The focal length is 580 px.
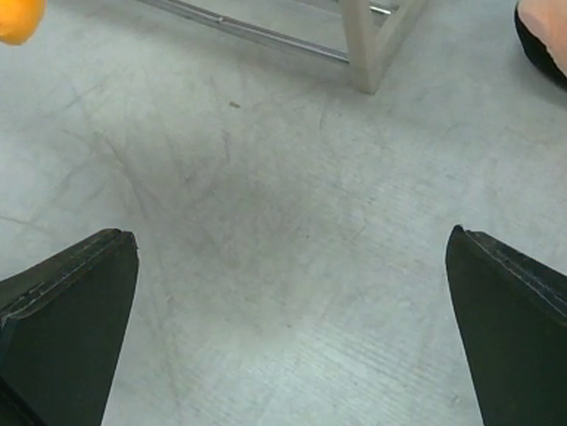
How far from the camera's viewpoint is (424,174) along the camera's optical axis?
42.3cm

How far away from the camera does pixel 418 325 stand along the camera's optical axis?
0.377 metres

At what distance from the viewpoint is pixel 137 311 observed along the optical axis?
41.7cm

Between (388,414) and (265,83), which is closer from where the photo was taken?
(388,414)

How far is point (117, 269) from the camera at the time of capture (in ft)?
0.465

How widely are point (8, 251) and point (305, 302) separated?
0.242 meters

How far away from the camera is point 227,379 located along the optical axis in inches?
15.14

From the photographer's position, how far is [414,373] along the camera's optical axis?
0.364 m

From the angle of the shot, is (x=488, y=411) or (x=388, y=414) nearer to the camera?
(x=488, y=411)

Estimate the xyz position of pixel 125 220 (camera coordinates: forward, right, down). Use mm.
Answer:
(453, -122, 5)

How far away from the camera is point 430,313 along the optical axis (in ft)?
1.243

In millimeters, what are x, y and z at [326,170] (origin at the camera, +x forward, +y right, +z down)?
(440, 32, -33)

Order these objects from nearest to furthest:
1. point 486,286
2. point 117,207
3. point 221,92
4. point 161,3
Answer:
point 486,286
point 117,207
point 221,92
point 161,3

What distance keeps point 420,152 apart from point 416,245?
7.5 cm

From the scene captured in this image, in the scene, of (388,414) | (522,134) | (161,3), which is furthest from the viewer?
(161,3)

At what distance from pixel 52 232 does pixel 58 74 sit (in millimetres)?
169

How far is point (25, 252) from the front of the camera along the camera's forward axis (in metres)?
0.457

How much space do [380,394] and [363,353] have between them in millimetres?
27

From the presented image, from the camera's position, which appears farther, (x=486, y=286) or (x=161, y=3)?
(x=161, y=3)

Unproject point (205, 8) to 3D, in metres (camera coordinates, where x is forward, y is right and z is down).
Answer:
(0.544, -0.075, -0.197)

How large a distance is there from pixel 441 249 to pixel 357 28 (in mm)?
165

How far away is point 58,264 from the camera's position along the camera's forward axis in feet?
0.380

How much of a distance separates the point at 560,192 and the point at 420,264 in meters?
0.111
